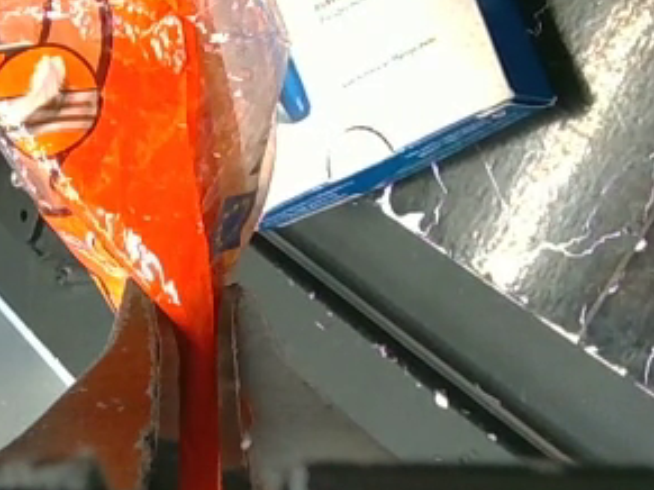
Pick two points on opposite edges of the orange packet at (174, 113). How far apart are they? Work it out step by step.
Actual size ≈ 4.3 cm
Endpoints: (17, 174), (281, 72)
Size in the image = √((281 - 17)² + (174 - 72)²) = 283 px
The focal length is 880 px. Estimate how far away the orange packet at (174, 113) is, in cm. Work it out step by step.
Distance from the camera = focal length · actual size / size in the image = 880 · 4.3 / 283 = 13.4 cm
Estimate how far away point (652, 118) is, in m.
0.256
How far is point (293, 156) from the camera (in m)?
0.302
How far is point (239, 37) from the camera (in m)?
0.129
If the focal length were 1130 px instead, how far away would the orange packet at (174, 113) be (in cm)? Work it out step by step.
Distance from the camera = focal length · actual size / size in the image = 1130 · 4.3 / 283 = 17.2 cm
